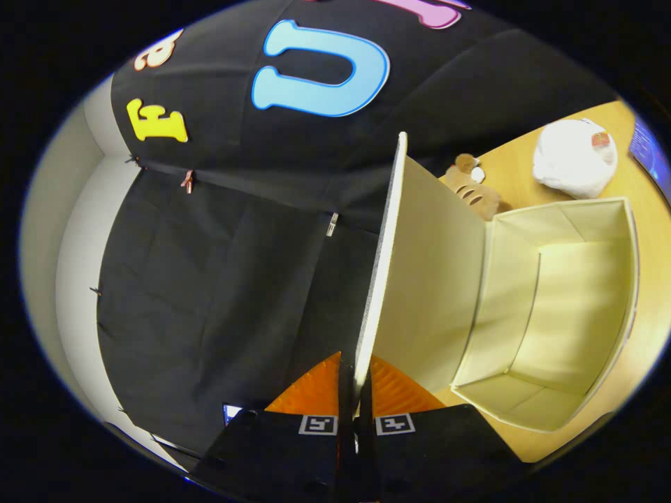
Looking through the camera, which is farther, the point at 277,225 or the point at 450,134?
the point at 277,225

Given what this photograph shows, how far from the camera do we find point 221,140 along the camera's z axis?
641 mm

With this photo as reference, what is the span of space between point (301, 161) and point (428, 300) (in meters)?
0.727

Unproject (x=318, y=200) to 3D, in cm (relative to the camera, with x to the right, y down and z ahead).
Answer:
(-7.3, -24.5, 93.2)

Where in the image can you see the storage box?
[553, 307]

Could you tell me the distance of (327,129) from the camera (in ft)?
1.854

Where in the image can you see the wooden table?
(661,279)

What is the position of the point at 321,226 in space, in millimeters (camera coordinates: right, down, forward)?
(-57, -121, 941)

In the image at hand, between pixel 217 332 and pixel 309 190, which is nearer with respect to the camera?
pixel 217 332

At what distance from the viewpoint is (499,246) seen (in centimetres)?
23.6

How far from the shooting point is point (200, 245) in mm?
798

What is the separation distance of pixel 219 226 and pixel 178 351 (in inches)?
23.70

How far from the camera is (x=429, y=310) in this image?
0.181 m

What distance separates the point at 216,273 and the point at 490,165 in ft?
3.221

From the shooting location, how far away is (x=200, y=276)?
77.1cm

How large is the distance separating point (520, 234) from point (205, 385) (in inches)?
43.10

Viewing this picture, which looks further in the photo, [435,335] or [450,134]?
[450,134]

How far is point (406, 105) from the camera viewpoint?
0.420 meters

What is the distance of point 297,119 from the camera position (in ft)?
1.752
